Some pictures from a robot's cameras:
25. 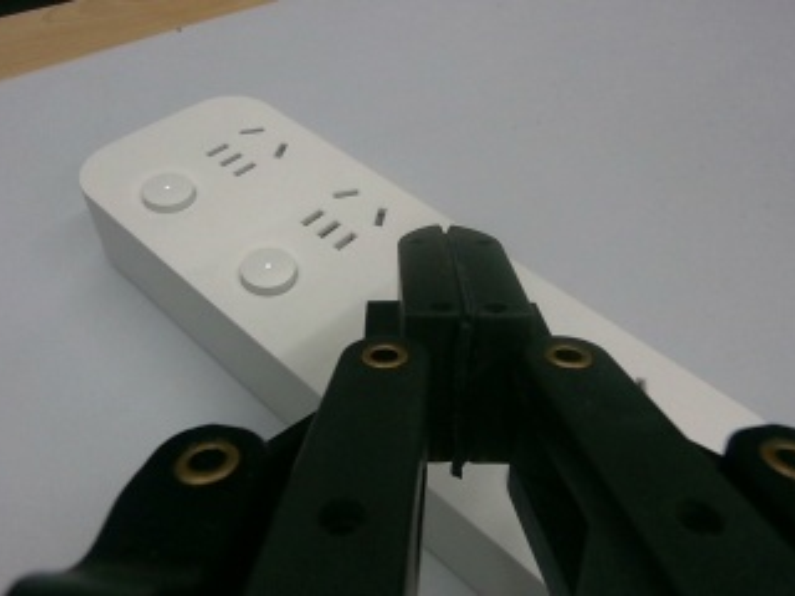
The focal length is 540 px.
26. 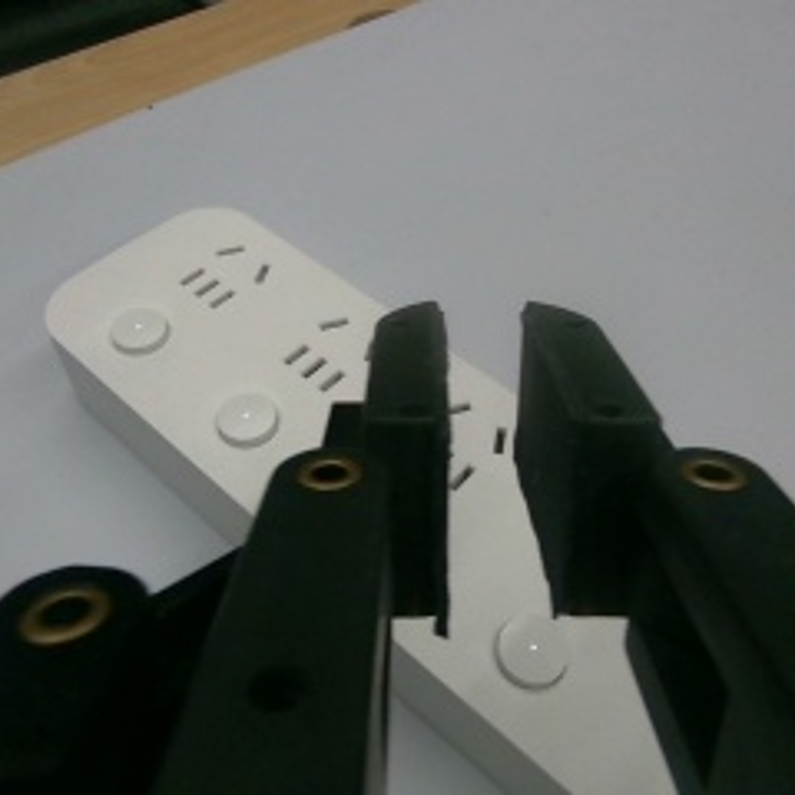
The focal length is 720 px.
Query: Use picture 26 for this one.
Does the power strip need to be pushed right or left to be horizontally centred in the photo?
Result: Right
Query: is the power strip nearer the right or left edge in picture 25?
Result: Left
